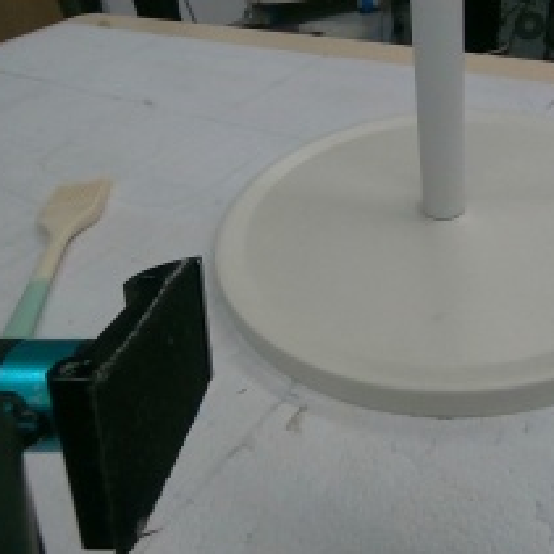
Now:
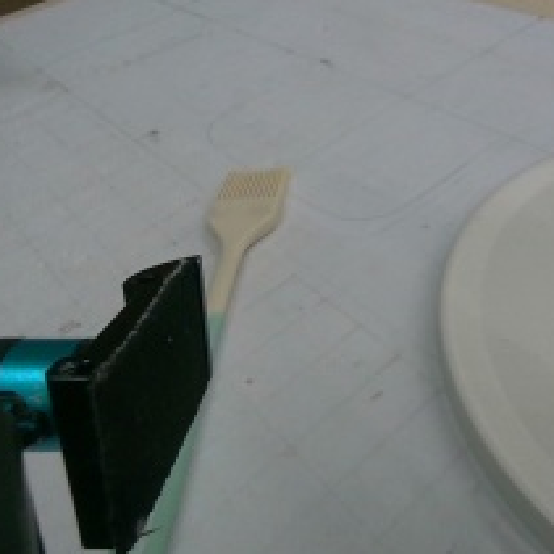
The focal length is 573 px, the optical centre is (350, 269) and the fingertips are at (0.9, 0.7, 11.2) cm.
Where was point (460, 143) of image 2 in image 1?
[251, 145]
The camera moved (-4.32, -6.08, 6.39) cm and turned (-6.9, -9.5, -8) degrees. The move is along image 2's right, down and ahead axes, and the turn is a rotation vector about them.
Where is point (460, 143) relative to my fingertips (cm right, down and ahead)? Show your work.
Same point in image 1: (251, 145)
Lens distortion: small
Without the rotation = (251, 145) rotated by (6.9, 9.5, 8) degrees = (368, 66)
Shift in x = 368 - 460 = -92 px
Pixels from centre = 368 - 350 = 18 px
Depth = (focal length * move right - pixels from centre * move ahead) / shift = (573 * (-4.32) - 18 * 6.39) / (-92) = (-2475.36 - 115.02) / (-92) = -2590.38 / (-92) = 28.2 cm
Right of the camera = (x - centre x) * depth / focal length = (460 - 350) * 28.2 / 573 = 5.4 cm
Down from the camera = (y - centre y) * depth / focal length = (143 - 269) * 28.2 / 573 = -6.2 cm
From the fingertips = (right, down, depth) - fingertips = (5.4, -6.2, 28.2) - (0.9, 0.7, 11.2) = (4.5, -6.9, 17.0) cm
Between the fingers? no
